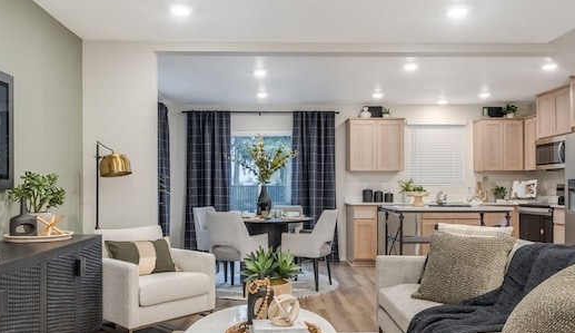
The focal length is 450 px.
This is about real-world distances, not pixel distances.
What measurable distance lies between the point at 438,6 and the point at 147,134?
2.65m

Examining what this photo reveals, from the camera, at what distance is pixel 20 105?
3020mm

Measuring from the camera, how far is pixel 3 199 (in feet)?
9.32

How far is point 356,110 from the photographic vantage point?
7362 mm

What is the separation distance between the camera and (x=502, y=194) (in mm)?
7257

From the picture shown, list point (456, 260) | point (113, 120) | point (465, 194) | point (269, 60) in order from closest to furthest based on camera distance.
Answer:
point (456, 260) → point (113, 120) → point (269, 60) → point (465, 194)

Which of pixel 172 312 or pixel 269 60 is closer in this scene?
pixel 172 312

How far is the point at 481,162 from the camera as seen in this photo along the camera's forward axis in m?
7.20

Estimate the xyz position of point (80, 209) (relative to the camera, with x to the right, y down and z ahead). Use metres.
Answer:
(-1.86, 0.39, 3.97)

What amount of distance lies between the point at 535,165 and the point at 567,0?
421 cm

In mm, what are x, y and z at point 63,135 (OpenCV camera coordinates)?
(-1831, -254, 3636)

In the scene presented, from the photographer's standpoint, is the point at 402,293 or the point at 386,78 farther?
the point at 386,78

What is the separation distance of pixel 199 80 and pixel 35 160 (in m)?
2.74

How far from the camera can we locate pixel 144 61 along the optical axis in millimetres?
4074

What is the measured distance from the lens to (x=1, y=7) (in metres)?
2.82

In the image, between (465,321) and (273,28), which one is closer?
(465,321)

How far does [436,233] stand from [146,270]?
217cm

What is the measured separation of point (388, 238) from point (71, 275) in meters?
4.69

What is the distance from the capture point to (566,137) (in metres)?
5.27

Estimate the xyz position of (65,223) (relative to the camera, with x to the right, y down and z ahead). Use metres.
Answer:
(-1.86, 0.47, 3.69)

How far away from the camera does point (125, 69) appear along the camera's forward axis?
4066 millimetres

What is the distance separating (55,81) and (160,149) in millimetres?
3069

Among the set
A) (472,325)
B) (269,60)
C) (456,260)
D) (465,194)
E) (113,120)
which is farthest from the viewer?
(465,194)
